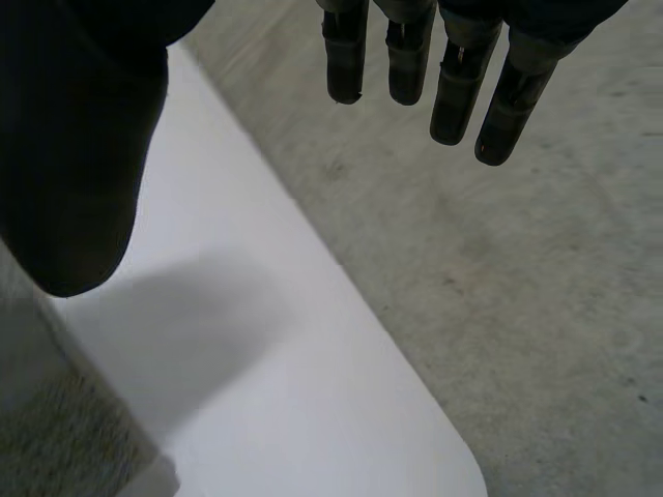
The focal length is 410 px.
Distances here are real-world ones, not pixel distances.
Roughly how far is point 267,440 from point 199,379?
6.2 cm

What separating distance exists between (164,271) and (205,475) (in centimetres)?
13.5

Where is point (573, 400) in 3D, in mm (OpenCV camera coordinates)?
(298, 188, 491)

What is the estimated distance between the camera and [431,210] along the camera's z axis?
508 millimetres

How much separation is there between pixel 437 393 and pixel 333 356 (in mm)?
218

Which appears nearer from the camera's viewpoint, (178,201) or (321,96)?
(178,201)

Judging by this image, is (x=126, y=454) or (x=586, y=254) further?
(x=586, y=254)

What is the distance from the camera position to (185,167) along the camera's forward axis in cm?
39.5

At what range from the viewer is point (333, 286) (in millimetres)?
500

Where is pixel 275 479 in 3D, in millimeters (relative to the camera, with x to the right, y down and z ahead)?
(-33, 146, 251)

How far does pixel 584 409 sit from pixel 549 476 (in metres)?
0.10

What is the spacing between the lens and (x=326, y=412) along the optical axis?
341mm

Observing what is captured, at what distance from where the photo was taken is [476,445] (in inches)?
21.19

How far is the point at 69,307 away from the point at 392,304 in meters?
0.40

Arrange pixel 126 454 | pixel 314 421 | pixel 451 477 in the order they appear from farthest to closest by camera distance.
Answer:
pixel 451 477, pixel 314 421, pixel 126 454

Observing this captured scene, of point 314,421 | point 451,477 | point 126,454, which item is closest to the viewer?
point 126,454

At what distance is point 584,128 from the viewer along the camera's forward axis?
17.33 inches

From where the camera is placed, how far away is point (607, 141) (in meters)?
0.43

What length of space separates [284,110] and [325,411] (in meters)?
0.39

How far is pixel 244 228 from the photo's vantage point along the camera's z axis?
1.355 feet

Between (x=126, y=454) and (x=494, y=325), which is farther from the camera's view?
(x=494, y=325)

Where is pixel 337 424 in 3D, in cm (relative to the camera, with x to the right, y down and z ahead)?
(0.8, 15.1, 34.3)

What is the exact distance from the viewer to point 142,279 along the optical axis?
26.4 centimetres
